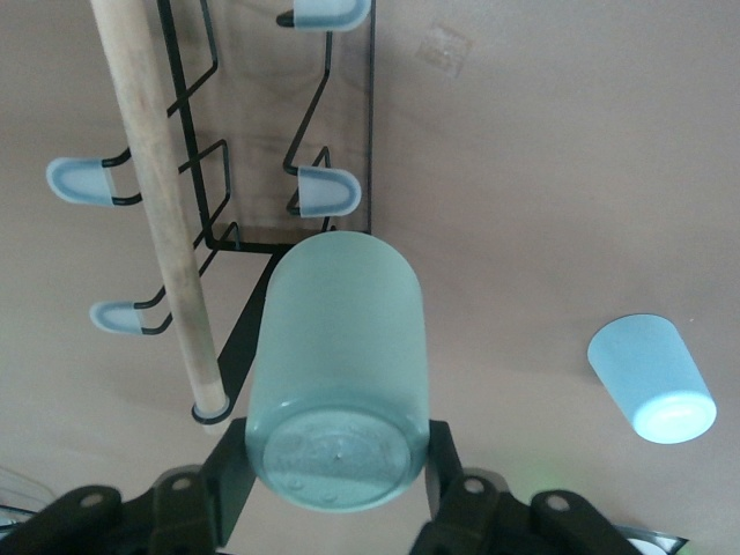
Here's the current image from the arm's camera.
depth of the wooden rod at (155,198)
Roughly is fine. 16 centimeters
Which is more close to camera, the surface at (542,242) or the green cup at (335,371)? the green cup at (335,371)
I want to know how far the surface at (528,97) is from the camera. Roughly is fine. 29 centimeters
Report the depth value at the surface at (510,459). Roughly is fine. 50 centimeters
Estimate how far from the lens the surface at (560,100) is. Roughly is fine. 29 centimeters
Tell me the distance from the viewpoint to the surface at (672,433). Roughly is fine. 33 centimeters
Which one is closer up, the surface at (520,109) or the surface at (495,303)? the surface at (520,109)
